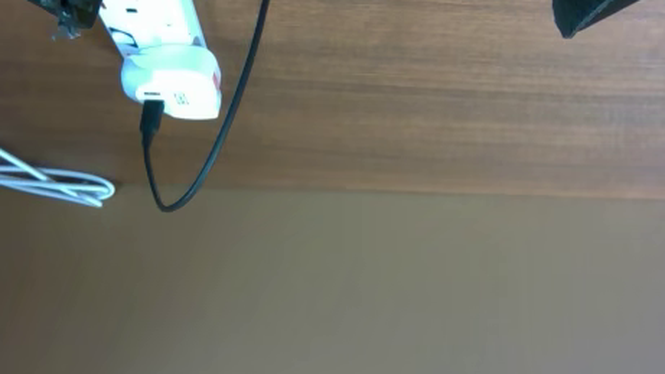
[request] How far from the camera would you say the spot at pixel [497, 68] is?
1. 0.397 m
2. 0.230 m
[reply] 1
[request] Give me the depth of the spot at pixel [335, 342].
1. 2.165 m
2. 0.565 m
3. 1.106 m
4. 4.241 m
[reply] 2
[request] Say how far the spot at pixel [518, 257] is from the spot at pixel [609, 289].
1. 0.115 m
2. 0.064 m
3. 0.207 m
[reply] 1
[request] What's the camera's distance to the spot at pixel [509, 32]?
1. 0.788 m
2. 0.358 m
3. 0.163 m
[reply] 2
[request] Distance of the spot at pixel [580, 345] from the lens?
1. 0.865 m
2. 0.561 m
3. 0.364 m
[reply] 2
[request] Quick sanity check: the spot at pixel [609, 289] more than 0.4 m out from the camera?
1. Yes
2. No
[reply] 1
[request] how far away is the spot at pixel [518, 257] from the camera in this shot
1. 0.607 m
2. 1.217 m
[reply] 1
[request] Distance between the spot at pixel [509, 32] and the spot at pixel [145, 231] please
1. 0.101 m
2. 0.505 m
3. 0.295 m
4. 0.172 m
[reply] 2
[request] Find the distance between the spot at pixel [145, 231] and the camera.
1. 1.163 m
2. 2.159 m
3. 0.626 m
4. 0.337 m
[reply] 3
